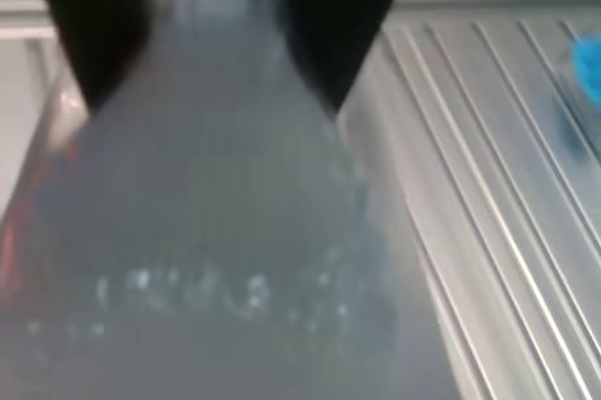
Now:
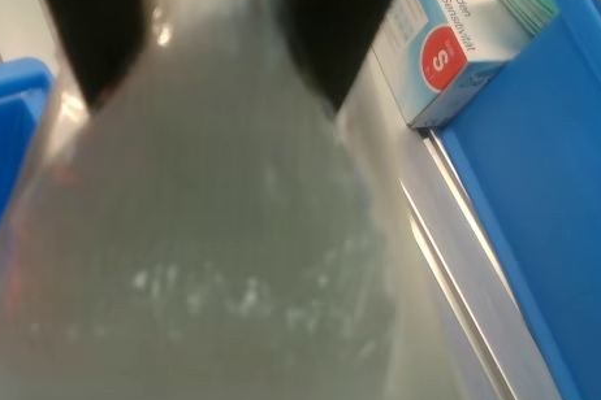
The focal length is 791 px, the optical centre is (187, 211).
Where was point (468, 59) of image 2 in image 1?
out of view
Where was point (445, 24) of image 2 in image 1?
out of view
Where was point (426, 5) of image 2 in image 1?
out of view
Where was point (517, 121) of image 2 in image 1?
out of view
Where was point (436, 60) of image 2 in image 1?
out of view
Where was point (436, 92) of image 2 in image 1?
out of view
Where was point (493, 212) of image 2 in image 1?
out of view
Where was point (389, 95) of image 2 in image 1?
out of view
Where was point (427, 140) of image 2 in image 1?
out of view
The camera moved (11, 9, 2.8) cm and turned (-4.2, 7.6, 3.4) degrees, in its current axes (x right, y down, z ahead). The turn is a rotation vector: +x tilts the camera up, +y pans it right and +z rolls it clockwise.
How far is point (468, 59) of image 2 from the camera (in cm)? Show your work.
Match in image 1: out of view, so can't triangulate
Depth by eye ≈ 42.9 cm
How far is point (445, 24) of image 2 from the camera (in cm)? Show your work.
Match in image 1: out of view, so can't triangulate
Depth by eye ≈ 44.1 cm
